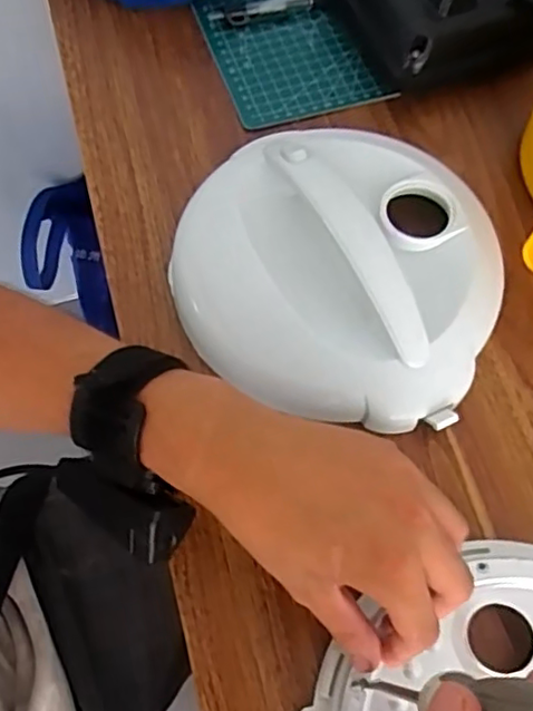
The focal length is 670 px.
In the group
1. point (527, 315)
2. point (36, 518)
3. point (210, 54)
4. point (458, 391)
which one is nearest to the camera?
point (458, 391)

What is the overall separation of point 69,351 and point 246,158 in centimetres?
20.9

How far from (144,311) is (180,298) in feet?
0.088

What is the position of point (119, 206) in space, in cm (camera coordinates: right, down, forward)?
(-10.3, -10.0, 46.5)

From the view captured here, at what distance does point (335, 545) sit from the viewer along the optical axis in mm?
272

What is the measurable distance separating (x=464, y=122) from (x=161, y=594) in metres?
0.431

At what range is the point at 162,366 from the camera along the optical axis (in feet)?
0.991

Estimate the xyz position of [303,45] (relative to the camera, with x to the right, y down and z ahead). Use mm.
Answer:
(25, -236, 545)

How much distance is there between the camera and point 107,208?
464 millimetres

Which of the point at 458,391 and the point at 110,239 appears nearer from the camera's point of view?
the point at 458,391

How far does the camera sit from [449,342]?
1.311 ft

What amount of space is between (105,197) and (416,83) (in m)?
0.235

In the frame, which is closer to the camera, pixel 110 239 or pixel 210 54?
pixel 110 239

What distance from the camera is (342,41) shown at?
1.808 ft

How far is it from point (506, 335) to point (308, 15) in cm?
30.6

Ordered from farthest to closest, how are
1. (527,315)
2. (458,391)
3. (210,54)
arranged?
(210,54)
(527,315)
(458,391)

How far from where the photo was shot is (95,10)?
555 mm

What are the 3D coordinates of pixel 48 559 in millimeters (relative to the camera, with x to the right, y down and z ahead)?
(-168, 157, 489)

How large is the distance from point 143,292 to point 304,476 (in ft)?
0.684

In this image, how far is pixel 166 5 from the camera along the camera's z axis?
1.843ft

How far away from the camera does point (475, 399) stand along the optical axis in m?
0.414

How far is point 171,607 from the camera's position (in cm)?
53.1
